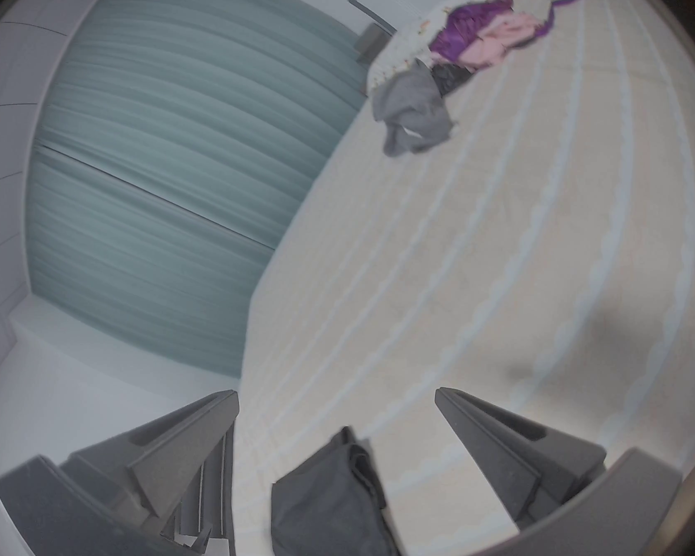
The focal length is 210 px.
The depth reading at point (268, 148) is 1.26 m.
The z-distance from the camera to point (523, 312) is 0.16 m.
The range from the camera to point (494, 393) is 0.15 m.
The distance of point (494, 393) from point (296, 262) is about 0.73 m.
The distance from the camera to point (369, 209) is 0.47 m.
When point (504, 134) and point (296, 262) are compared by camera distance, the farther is point (296, 262).
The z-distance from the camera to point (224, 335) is 1.83 m.
